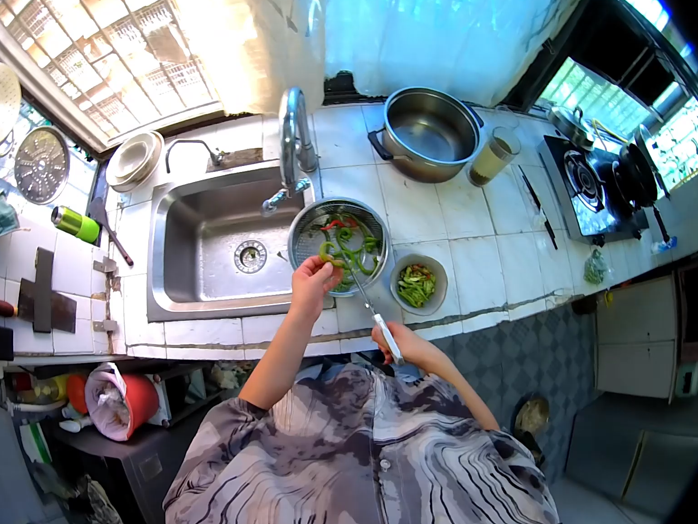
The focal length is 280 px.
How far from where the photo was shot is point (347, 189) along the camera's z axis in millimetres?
697

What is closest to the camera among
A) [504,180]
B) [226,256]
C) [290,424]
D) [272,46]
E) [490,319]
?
[290,424]

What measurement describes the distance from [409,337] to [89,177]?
163.8 centimetres

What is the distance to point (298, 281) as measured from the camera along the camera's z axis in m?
0.468

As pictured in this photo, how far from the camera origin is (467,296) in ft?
2.175

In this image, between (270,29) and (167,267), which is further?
(167,267)

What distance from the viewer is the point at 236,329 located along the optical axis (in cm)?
61.2

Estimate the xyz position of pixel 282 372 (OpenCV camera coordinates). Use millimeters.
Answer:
(-100, 171, 403)

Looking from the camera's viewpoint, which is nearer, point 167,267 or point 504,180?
point 167,267

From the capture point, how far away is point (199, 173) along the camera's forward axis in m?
0.692

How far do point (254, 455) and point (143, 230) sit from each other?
2.316 ft

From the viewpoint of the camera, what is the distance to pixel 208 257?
862mm

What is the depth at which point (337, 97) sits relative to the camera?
74.1 cm

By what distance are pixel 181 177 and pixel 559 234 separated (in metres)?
1.191

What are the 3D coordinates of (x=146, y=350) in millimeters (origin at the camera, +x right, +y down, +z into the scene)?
(-533, 238, 571)

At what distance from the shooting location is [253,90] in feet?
1.883

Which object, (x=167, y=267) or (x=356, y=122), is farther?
(x=356, y=122)

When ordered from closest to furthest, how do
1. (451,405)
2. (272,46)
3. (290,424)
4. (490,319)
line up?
(290,424)
(451,405)
(272,46)
(490,319)

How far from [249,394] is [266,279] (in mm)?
523

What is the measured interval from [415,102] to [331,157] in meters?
0.322

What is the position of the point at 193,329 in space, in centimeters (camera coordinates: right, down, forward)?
(-38.3, 16.8, 60.3)

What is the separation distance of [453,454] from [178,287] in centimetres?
77.6

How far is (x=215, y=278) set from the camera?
850mm
